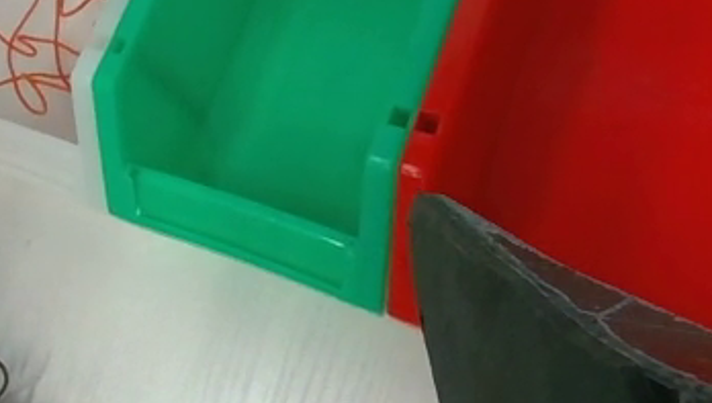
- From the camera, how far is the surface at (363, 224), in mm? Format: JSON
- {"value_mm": 301}
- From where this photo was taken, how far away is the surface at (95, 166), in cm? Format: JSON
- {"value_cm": 34.4}
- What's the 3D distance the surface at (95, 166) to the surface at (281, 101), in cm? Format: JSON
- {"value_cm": 8.8}
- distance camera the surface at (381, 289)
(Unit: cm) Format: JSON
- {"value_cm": 31.4}
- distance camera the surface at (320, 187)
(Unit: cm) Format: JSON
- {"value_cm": 37.0}
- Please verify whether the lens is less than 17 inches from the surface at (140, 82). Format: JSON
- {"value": true}
